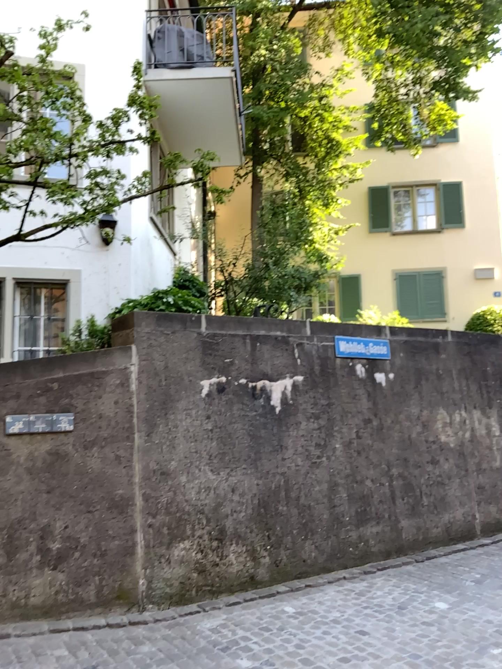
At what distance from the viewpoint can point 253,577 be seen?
4.43 meters

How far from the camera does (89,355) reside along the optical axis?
400 centimetres

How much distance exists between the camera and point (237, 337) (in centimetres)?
480

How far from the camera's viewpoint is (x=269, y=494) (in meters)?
4.70

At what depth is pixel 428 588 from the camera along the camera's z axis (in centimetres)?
450

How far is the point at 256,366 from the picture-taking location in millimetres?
4848

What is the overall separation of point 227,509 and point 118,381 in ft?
4.39

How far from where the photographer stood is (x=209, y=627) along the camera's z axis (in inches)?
142

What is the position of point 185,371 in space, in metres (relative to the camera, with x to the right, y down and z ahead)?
(-0.52, 0.30, 4.41)

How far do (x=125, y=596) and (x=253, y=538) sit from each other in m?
1.12

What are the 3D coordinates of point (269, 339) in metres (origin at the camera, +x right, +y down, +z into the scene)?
(0.15, 0.06, 4.95)

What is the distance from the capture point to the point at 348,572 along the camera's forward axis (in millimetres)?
4805

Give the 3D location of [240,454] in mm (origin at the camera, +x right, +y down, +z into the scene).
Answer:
(-94, 1001, 4590)

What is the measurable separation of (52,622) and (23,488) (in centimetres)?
84

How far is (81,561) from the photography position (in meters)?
3.70

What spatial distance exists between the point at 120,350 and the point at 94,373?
0.27 meters
